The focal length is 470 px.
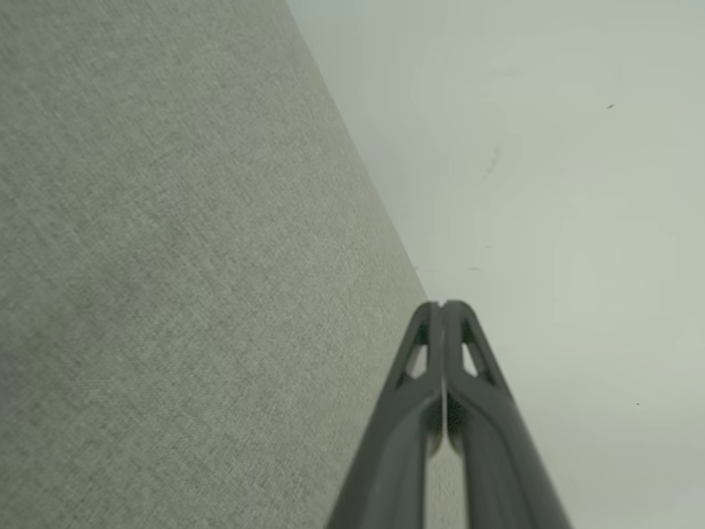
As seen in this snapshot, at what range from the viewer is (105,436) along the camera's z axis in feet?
0.466

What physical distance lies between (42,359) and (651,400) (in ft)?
3.095

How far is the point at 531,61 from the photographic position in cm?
56.5

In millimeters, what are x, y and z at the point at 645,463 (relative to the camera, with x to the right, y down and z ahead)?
(608, 417, 866)

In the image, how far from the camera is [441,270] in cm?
74.2

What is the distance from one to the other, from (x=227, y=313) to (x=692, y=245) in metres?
0.716

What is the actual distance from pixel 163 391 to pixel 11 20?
12.3cm

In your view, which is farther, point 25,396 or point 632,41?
point 632,41

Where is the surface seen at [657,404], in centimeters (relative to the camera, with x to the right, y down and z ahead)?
(57.6, 26.7, 78.8)

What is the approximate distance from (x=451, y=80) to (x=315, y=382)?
0.498 meters

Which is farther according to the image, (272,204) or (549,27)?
(549,27)

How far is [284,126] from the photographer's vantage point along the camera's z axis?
285 millimetres

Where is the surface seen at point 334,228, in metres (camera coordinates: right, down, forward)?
(-0.009, -0.022, 0.297)

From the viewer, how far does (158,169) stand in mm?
188

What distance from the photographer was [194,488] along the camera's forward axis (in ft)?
0.520

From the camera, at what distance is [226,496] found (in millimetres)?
167

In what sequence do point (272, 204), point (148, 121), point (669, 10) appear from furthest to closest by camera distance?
point (669, 10) → point (272, 204) → point (148, 121)

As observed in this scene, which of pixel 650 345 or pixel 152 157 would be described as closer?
pixel 152 157

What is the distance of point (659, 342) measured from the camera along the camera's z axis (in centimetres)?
72.3

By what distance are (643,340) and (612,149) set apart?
350 millimetres

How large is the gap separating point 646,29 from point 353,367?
55.7 centimetres

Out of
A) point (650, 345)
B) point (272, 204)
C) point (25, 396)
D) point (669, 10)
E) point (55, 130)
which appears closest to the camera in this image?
point (25, 396)

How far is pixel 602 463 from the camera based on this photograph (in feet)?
2.916
